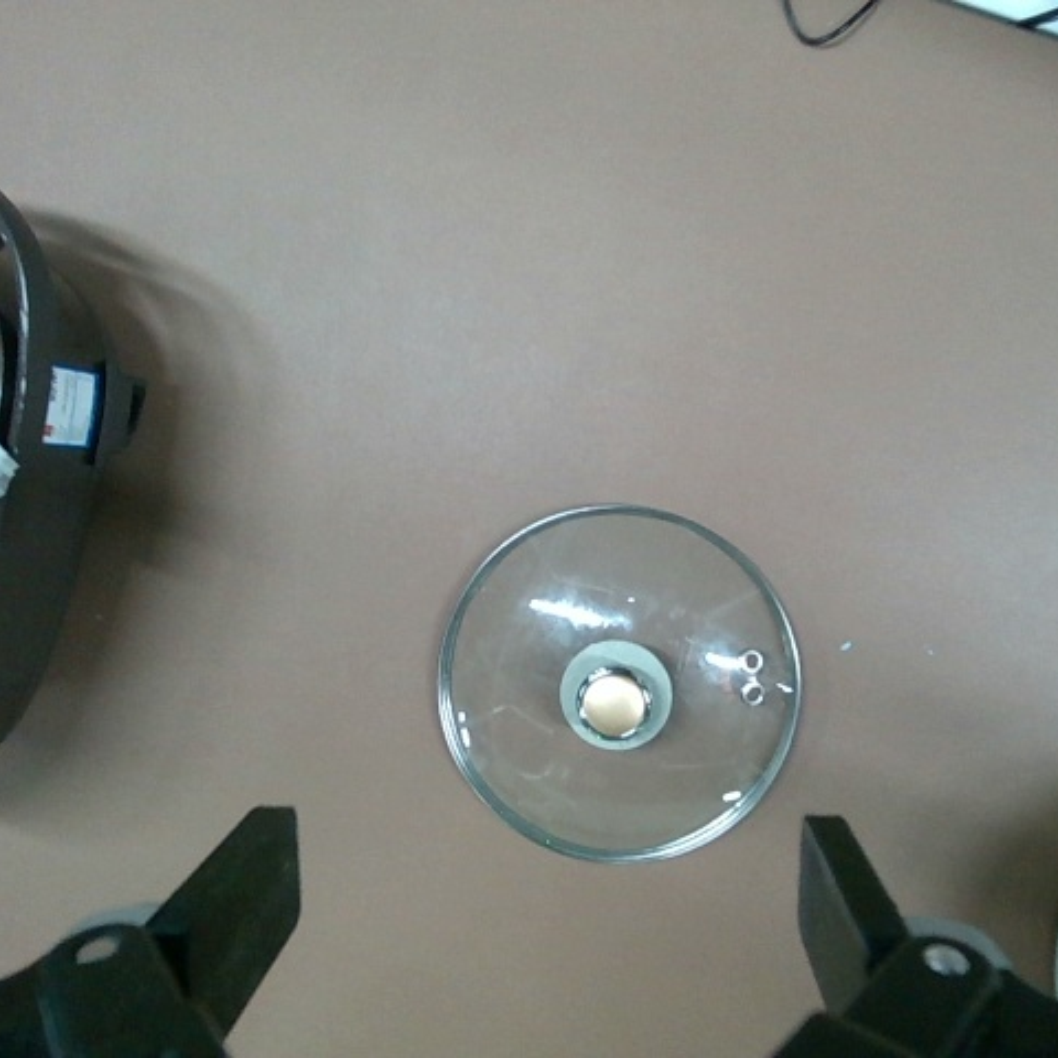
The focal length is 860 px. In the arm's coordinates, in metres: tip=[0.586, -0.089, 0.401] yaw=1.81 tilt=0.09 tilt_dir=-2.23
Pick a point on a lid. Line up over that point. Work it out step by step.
Lid: pixel (620, 655)
Going straight down, the gripper lands at: (623, 620)
Gap right in the image: about 0.000 m
Gap up in the image: about -0.018 m
Image right, in the arm's axes = (cos(yaw), sin(yaw)) = (cos(1.81), sin(1.81)) = (-0.237, 0.972)
Image up, in the arm's axes = (-sin(yaw), cos(yaw)) = (-0.972, -0.237)
Move = gap right * image right + gap up * image up = 0.000 * (-0.237, 0.972) + (-0.018) * (-0.972, -0.237) = (0.017, 0.004) m
New position = tip + move = (0.586, -0.089) + (0.017, 0.004) = (0.603, -0.085) m
Distance to move = sqrt(0.017^2 + 0.004^2) = 0.017 m
Lined up before moving (within 0.02 m)? 0.017 < 0.02, so yes
